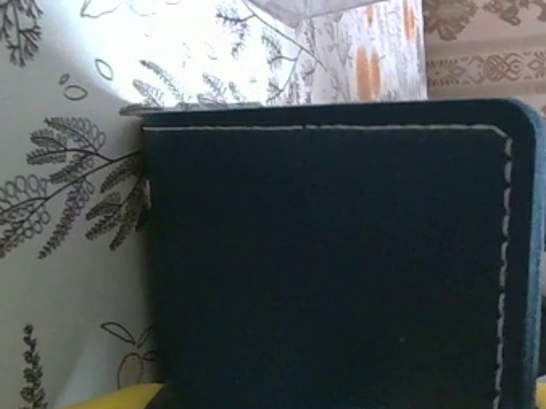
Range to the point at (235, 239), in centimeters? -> About 10.7 cm.
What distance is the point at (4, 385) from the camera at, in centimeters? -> About 9.5 cm.
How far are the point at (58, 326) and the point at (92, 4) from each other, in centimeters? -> About 5.7 cm.
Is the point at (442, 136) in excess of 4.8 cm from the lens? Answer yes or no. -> Yes.
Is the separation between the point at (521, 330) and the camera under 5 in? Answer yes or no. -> Yes.
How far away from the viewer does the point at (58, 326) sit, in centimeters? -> About 10.6 cm.
